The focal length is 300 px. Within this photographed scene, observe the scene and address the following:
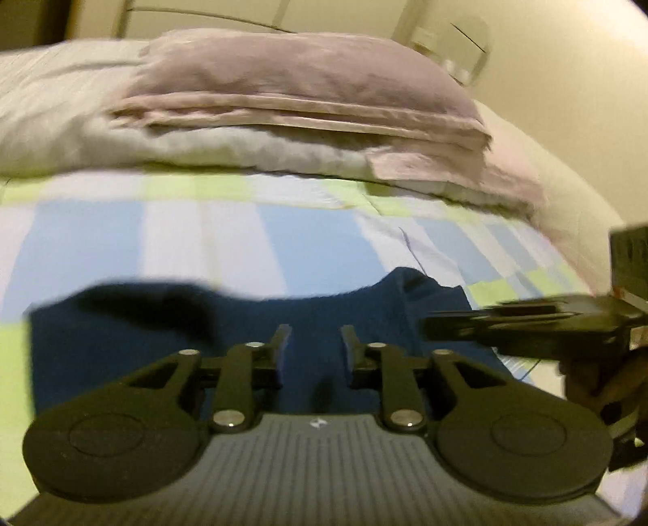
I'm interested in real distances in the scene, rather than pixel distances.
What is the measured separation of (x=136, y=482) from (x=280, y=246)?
33.6 cm

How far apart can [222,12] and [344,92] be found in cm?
146.0

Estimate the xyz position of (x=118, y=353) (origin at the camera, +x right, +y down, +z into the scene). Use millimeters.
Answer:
(-145, 66, 175)

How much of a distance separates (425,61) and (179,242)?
65.8cm

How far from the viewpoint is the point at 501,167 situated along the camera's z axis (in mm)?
707

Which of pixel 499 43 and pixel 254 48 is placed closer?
pixel 254 48

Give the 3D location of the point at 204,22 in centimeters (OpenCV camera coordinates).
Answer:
(-65.2, -132.2, 119.4)

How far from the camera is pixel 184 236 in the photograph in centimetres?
31.5

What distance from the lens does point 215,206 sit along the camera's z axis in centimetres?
37.2

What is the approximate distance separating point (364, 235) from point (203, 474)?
1.403ft

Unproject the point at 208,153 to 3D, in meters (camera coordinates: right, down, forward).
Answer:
(-0.161, -0.154, 0.391)

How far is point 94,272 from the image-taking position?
23.1 cm

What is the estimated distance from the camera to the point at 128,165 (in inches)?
13.39

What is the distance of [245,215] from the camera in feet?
1.256

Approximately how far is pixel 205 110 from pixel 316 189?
22.0 cm

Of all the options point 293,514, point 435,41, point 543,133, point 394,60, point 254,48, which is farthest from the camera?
point 435,41

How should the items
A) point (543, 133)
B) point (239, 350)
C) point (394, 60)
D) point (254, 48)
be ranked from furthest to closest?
1. point (543, 133)
2. point (394, 60)
3. point (254, 48)
4. point (239, 350)

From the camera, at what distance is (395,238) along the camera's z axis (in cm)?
48.0

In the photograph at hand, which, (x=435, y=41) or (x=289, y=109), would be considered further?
(x=435, y=41)

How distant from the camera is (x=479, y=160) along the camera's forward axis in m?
0.643

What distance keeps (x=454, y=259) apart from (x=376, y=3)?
82.67 inches

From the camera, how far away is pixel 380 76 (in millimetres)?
481

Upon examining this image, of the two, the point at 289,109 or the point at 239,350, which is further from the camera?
the point at 289,109
